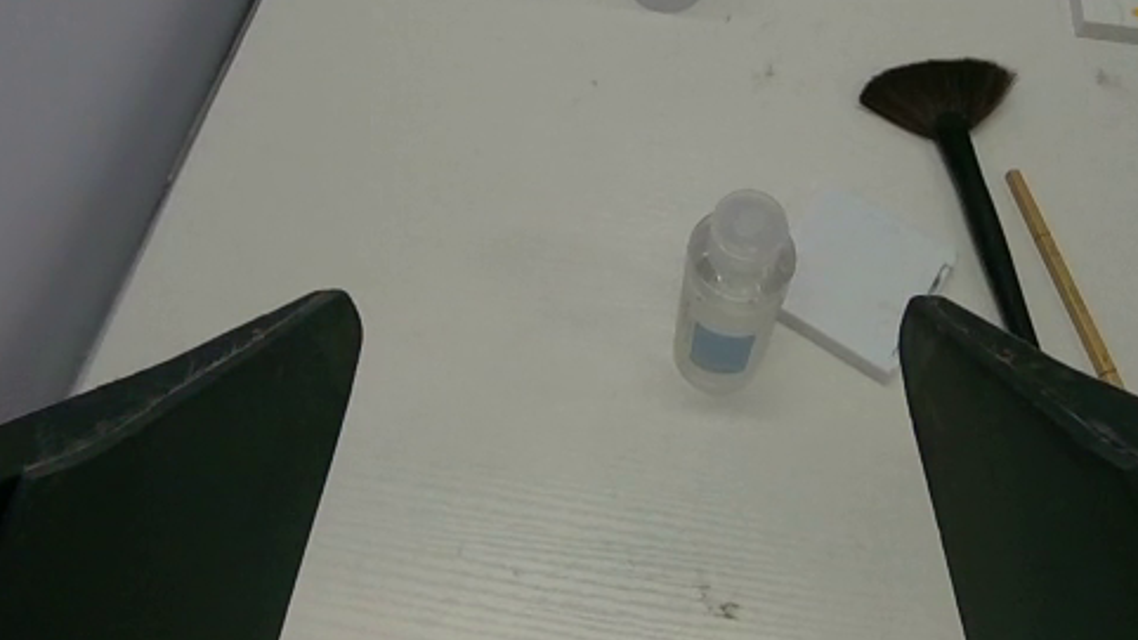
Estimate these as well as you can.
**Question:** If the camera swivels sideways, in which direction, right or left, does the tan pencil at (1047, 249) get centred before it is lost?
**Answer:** right

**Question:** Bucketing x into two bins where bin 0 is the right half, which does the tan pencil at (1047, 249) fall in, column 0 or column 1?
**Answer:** column 0

